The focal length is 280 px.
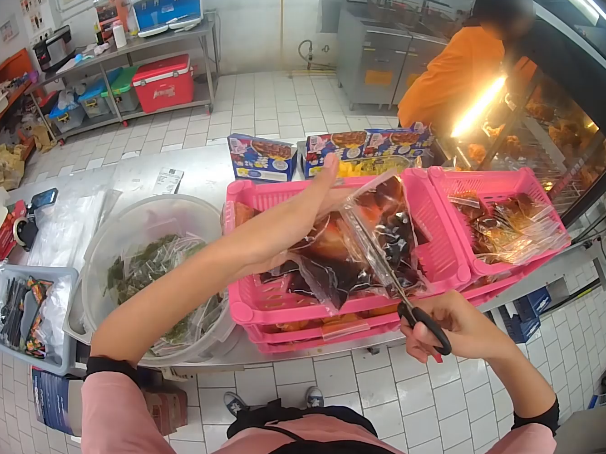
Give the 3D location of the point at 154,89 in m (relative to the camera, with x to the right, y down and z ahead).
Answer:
(-1.253, -1.139, 1.886)

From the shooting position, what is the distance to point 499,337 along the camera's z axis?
0.201 meters

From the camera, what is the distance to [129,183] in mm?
809

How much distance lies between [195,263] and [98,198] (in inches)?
31.19

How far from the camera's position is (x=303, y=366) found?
128.0cm

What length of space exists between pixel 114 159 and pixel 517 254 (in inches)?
104.78

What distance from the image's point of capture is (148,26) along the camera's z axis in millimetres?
1534

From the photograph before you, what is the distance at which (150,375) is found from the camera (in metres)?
1.171

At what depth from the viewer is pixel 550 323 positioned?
135.3 cm

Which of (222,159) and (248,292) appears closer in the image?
(248,292)

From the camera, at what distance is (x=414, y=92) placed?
1030 millimetres

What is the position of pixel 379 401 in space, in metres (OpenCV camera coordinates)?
(0.377, 0.875, 1.162)

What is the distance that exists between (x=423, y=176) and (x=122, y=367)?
0.470 meters

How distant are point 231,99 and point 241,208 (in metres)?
2.553

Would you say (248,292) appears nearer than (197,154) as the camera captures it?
Yes

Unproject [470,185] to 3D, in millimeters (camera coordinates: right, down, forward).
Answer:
(316, -76, 456)

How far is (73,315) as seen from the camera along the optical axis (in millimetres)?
480

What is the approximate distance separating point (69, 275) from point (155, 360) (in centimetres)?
45.7

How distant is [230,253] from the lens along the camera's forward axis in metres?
0.214

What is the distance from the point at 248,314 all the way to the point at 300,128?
2155 millimetres
